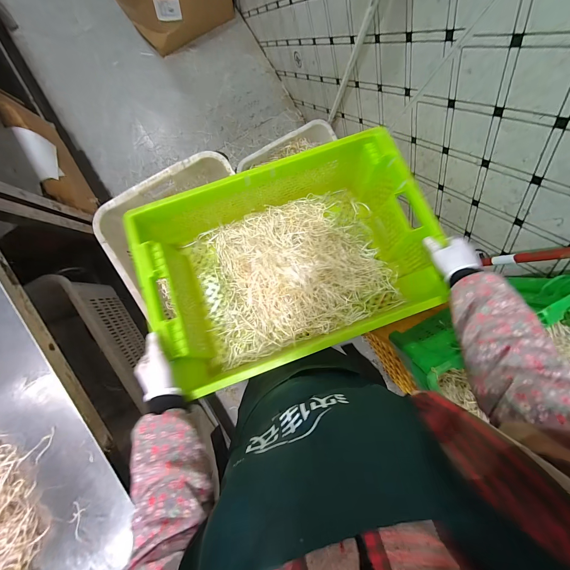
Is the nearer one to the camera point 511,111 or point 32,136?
point 511,111

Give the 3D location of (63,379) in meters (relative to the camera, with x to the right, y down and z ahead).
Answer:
(-0.448, 0.192, 0.527)

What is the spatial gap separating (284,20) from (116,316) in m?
1.309

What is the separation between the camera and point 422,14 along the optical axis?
21.72 inches

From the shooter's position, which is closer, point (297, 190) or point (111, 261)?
point (111, 261)

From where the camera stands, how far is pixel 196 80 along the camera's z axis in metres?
1.292

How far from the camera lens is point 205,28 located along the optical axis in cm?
120.7

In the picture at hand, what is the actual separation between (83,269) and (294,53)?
1224 mm

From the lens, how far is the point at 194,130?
1.308 m

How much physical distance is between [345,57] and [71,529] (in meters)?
1.394

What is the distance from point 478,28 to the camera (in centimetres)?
48.1

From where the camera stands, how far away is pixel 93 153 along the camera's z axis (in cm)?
129.5

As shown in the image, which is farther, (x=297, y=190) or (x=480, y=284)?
(x=297, y=190)

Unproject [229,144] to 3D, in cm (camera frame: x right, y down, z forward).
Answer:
(-28.1, -70.9, 130.7)

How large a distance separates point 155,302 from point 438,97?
2.629 feet

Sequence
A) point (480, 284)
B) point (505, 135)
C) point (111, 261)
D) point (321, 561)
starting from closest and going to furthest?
point (321, 561) < point (480, 284) < point (505, 135) < point (111, 261)

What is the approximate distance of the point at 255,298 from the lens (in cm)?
65.1

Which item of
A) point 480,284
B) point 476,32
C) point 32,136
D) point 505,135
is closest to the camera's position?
point 480,284

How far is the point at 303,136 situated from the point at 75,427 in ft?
3.763

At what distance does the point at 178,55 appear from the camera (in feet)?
4.224

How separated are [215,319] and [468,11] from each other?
0.807 meters

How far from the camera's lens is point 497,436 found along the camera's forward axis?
20.3 cm

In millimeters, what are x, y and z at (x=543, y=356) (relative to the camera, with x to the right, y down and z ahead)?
(319, 88, 321)
